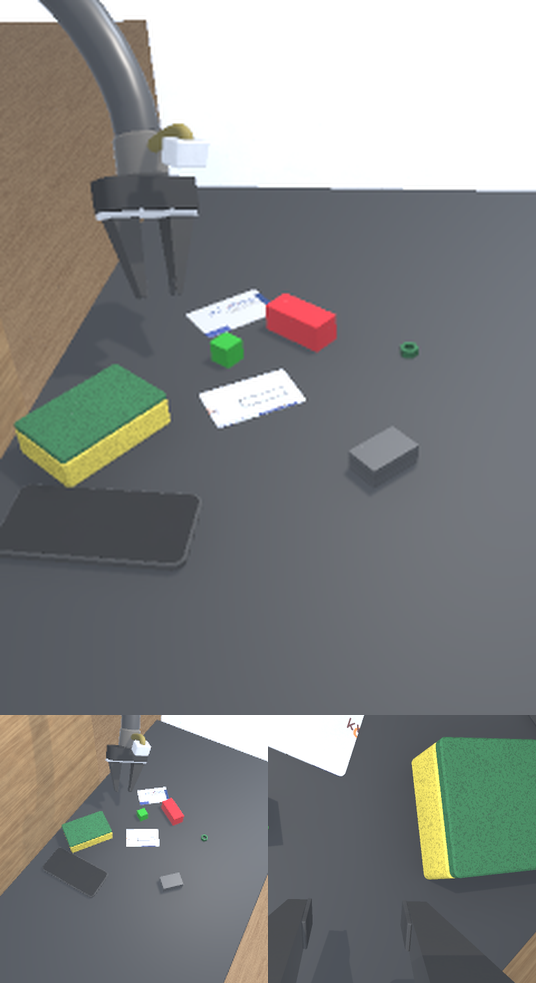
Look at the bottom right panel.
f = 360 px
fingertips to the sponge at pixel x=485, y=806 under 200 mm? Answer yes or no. yes
